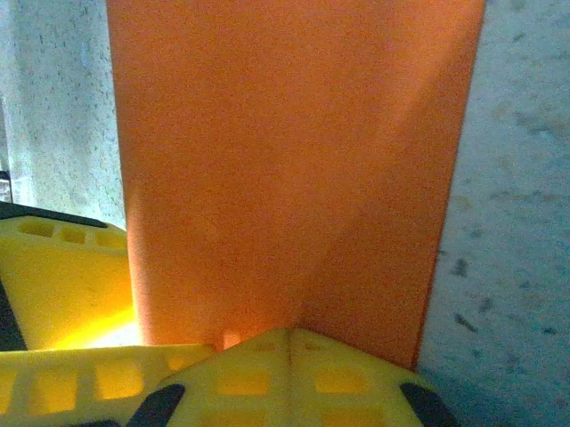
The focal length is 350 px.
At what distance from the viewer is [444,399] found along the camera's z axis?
67mm

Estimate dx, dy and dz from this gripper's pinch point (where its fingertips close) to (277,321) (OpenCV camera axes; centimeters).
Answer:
(-0.4, -0.7, -0.2)

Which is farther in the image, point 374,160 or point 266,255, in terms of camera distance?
point 266,255

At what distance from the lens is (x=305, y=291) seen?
8.4cm

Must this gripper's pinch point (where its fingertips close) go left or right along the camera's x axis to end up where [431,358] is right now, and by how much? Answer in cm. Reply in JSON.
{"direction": "right", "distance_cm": 2.7}

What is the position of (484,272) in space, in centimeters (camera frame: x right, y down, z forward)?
(3.3, 0.9, 5.8)

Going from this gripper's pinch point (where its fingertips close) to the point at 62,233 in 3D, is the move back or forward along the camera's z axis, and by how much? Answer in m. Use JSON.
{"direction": "forward", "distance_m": 0.029}

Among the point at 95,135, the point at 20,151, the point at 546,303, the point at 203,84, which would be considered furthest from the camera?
the point at 20,151

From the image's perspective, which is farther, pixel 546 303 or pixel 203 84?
pixel 203 84

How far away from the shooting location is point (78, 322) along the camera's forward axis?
0.12m

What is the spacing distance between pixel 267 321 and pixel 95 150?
13.1cm

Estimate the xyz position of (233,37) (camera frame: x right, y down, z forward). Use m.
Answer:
(-0.012, -0.041, 0.079)

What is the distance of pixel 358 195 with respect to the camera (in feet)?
0.23

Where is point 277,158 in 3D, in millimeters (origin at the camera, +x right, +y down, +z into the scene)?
(-2, -13, 80)

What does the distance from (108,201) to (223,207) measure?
10.5cm

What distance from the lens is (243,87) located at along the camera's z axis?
81 millimetres

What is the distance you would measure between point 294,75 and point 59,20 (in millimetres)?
164

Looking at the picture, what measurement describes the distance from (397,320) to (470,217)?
0.085 feet

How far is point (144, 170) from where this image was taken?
103 mm

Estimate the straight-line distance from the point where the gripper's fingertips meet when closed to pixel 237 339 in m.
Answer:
0.02

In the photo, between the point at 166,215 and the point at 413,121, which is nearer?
the point at 413,121

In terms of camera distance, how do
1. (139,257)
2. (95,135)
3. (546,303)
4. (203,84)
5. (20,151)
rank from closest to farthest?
(546,303) → (203,84) → (139,257) → (95,135) → (20,151)

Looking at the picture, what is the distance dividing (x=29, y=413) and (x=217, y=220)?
0.06 metres

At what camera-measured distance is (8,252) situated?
107mm

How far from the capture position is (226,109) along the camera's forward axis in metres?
0.09

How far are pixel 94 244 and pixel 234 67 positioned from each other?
0.08m

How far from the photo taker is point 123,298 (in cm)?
12.9
